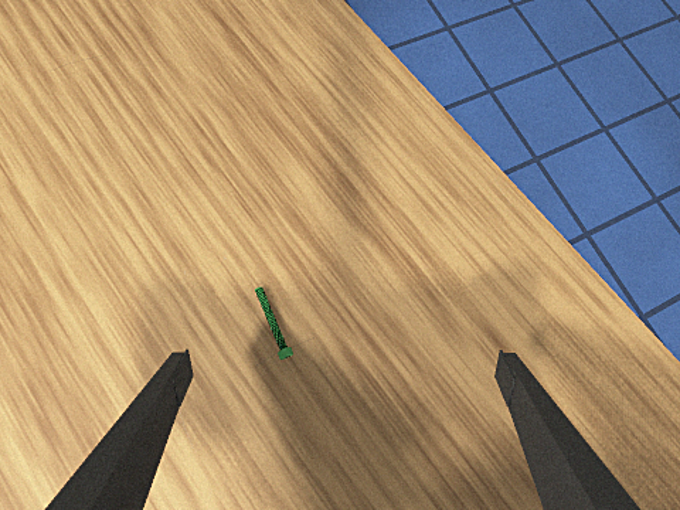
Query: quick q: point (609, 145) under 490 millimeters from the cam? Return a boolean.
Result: True
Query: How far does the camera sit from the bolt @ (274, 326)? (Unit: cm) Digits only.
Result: 19.9
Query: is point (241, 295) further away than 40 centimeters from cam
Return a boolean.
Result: False
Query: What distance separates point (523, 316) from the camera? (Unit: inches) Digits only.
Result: 8.4
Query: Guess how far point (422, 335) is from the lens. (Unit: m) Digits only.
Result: 0.207
